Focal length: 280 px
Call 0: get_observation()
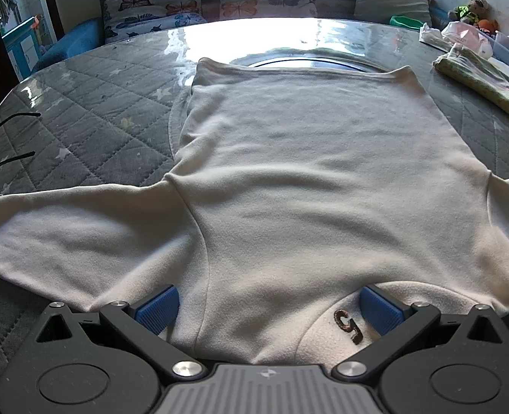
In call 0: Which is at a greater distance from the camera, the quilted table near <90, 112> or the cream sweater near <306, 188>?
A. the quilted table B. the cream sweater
A. the quilted table
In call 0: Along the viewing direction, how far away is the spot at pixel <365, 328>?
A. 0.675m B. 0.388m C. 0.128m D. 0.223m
C. 0.128m
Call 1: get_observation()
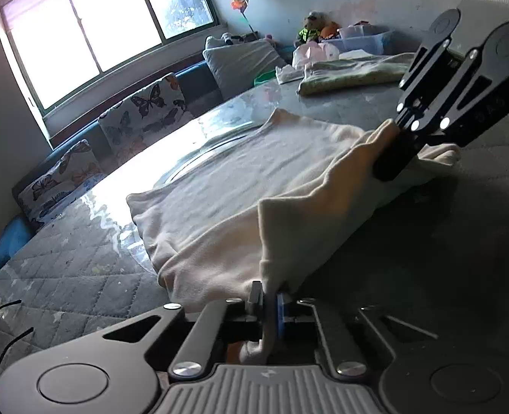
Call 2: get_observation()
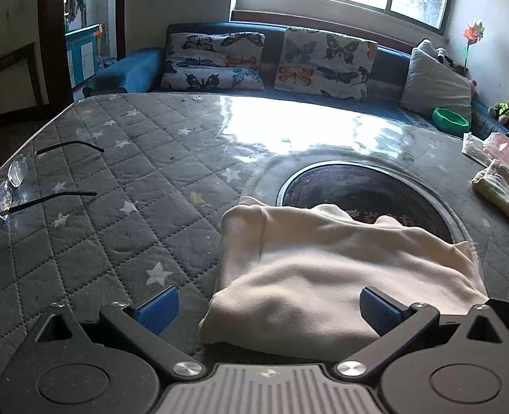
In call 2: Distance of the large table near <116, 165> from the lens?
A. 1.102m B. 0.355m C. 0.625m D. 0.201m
B. 0.355m
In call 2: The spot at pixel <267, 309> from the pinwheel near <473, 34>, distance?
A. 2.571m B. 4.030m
A. 2.571m
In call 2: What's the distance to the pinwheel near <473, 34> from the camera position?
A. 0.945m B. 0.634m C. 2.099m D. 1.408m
D. 1.408m
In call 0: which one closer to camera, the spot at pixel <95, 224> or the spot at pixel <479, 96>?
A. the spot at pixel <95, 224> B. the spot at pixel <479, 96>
A. the spot at pixel <95, 224>
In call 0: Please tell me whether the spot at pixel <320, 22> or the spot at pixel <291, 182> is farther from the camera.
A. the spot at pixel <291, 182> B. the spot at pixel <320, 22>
B. the spot at pixel <320, 22>
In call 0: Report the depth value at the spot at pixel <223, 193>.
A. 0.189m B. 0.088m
A. 0.189m
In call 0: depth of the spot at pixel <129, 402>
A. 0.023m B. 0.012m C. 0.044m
C. 0.044m
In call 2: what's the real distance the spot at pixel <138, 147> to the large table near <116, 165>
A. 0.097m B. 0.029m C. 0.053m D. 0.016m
C. 0.053m
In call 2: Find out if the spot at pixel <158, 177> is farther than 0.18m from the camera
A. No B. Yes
B. Yes
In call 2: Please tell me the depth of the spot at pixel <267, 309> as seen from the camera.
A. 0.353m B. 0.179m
B. 0.179m
